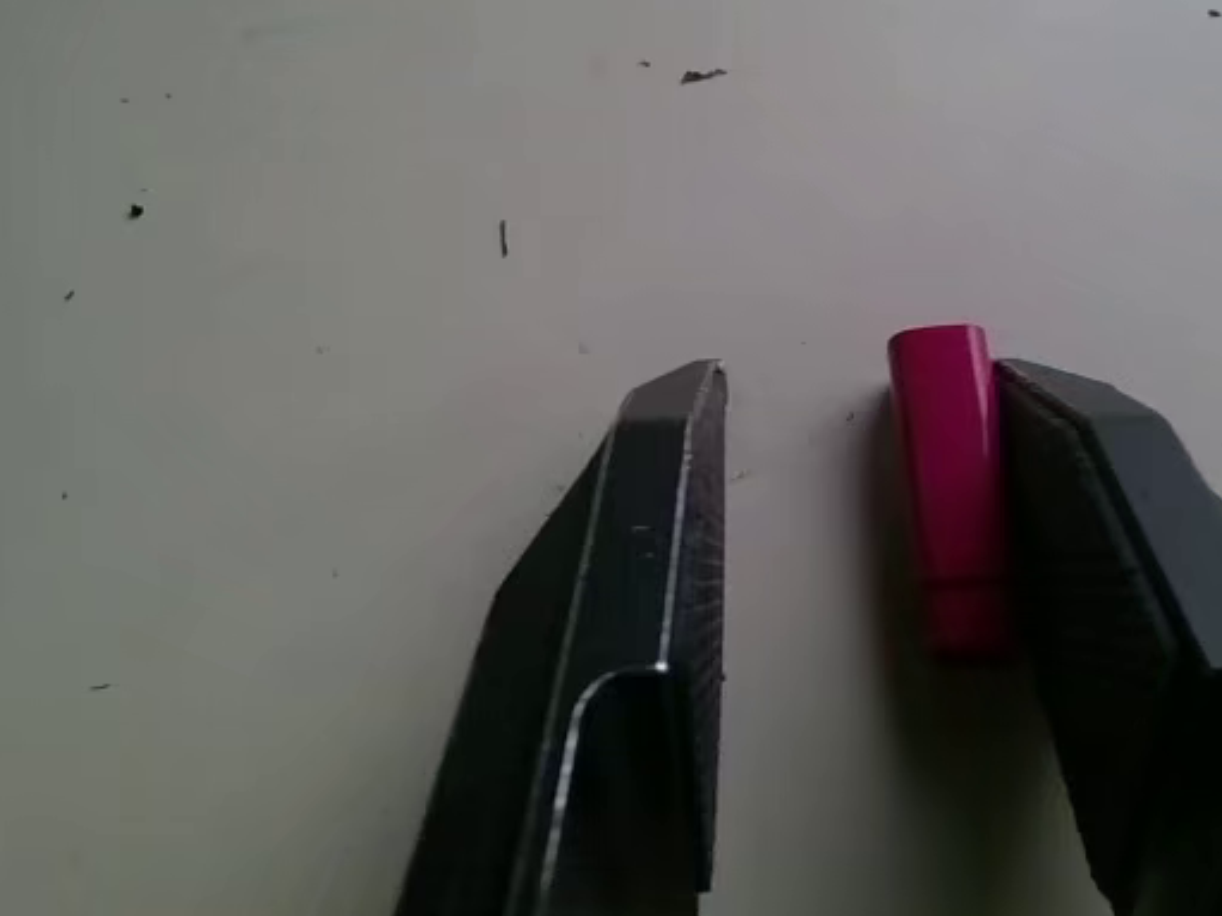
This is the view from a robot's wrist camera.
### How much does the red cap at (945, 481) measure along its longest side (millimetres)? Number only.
31

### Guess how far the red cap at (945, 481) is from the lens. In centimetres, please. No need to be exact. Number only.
9

